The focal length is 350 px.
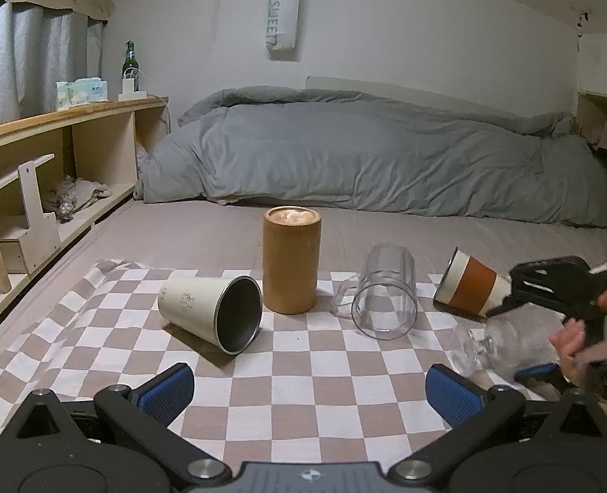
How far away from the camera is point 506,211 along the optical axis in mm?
1076

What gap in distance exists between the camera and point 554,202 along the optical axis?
107.6 centimetres

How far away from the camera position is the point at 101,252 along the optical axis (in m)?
0.66

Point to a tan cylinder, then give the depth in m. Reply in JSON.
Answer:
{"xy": [292, 259], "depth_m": 0.404}

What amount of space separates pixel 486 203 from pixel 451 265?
2.614 ft

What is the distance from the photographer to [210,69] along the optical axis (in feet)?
4.03

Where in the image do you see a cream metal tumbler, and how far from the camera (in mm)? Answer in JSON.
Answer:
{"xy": [212, 308], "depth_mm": 323}

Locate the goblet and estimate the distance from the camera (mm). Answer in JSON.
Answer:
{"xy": [518, 341], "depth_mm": 311}

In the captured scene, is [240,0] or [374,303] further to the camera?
[240,0]

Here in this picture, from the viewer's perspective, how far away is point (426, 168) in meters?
1.08

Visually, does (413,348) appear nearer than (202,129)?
Yes

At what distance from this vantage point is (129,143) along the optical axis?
1000 millimetres

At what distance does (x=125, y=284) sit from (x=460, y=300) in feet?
1.51

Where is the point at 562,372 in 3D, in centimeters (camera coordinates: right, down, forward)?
(26.7, 12.2, 27.4)

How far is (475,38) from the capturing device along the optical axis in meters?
1.20

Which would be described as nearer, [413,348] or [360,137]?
[413,348]

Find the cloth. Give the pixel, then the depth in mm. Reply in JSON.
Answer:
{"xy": [301, 393], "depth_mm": 308}

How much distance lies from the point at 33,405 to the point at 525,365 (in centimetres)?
41.2

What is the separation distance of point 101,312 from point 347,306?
0.32m

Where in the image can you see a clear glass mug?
(384, 299)

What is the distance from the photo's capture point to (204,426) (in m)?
0.26

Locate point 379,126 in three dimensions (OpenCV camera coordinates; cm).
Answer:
(25.3, -41.1, 113.7)

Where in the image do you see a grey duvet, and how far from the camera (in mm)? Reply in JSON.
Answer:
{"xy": [377, 158], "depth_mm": 1053}
